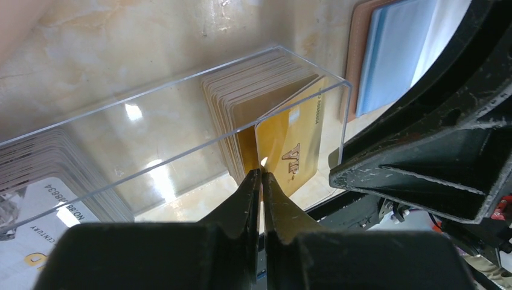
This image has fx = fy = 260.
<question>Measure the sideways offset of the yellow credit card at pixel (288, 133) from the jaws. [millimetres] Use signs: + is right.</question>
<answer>16</answer>
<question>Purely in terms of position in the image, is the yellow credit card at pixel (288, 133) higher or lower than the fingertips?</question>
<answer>higher</answer>
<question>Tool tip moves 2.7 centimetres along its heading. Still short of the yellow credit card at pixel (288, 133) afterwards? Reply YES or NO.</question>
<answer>NO</answer>
